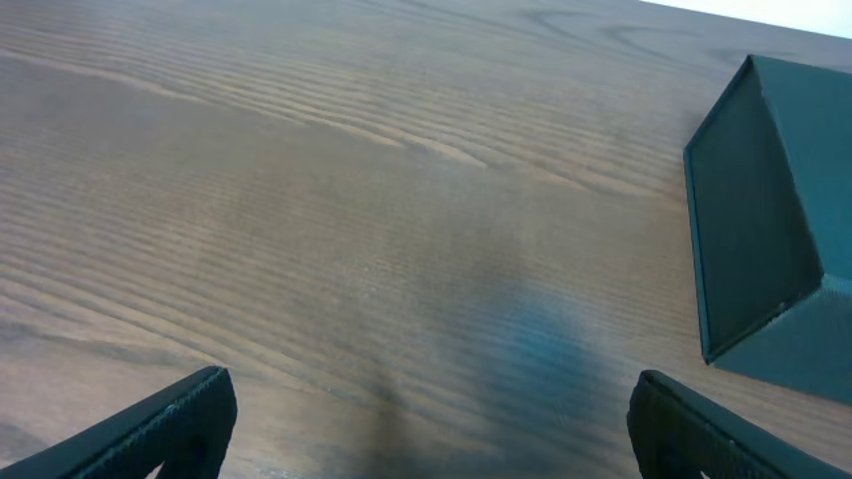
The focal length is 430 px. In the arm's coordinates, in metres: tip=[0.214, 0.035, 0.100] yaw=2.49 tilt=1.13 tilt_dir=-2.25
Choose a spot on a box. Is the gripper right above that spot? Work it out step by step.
Box: at (767, 153)
Where the gripper would land: below the picture
Error right in the picture ≈ 0.183 m
Error up in the picture ≈ 0.146 m
Picture right, in the arm's axes = (cos(yaw), sin(yaw)) = (cos(2.49), sin(2.49)) = (-0.795, 0.606)
Picture up, in the arm's axes = (-sin(yaw), cos(yaw)) = (-0.606, -0.795)
Move = error right · picture right + error up · picture up = 0.183 · (-0.795, 0.606) + 0.146 · (-0.606, -0.795) = (-0.234, -0.005) m
New position = tip + move = (0.214, 0.035) + (-0.234, -0.005) = (-0.020, 0.030) m
Length of the move = √((-0.234)² + (-0.005)²) = 0.234 m
Lined up (within 0.02 m)? 0.234 ≥ 0.02, so no
